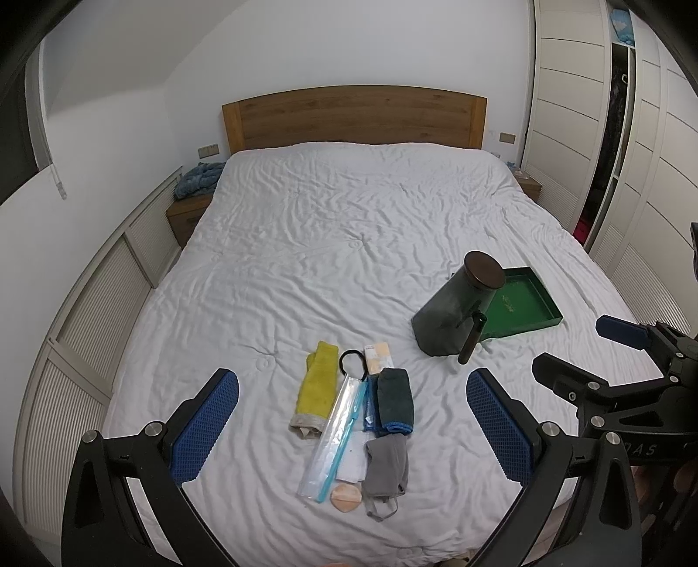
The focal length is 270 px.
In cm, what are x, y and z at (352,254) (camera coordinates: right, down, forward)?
(0.7, -11.5, 77.4)

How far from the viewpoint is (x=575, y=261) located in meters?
0.762

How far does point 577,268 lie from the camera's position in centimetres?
73.3

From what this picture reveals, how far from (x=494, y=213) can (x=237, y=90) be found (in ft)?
5.187

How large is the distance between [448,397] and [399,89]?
1685 millimetres

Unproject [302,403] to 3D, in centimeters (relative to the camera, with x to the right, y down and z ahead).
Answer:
(-9.0, 20.6, 46.8)

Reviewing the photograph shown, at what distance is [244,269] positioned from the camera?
28.83 inches

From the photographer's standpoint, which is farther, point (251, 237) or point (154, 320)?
point (251, 237)

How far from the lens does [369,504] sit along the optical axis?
35.9cm

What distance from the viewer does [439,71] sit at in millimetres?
1208

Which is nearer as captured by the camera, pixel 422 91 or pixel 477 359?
pixel 477 359

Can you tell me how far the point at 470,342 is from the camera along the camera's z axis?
48.3 cm

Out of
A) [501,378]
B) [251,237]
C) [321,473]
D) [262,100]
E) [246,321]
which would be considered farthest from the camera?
[262,100]

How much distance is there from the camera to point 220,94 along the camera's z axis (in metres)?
1.151

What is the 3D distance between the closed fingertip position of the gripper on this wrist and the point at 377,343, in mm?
448

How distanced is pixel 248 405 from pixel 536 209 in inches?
54.54

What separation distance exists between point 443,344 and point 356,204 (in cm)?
64.7

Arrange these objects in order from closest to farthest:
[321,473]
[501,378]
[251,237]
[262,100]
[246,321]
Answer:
[321,473], [501,378], [246,321], [251,237], [262,100]

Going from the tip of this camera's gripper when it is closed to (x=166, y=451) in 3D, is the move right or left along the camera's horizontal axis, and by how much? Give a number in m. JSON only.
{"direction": "left", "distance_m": 0.059}

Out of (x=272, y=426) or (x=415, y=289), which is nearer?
(x=272, y=426)

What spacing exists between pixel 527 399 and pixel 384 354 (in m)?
0.335

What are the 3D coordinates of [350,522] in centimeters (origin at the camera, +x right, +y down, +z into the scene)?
(0.0, 38.1, 32.4)

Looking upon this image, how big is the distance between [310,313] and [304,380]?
172 mm

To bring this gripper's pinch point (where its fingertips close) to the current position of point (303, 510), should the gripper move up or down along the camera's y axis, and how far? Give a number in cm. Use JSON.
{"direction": "down", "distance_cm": 32.3}

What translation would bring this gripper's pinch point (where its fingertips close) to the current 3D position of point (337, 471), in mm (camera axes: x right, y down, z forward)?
(-23, 281, 269)

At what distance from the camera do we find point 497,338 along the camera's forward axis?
0.560 meters

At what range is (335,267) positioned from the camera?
2.417 feet
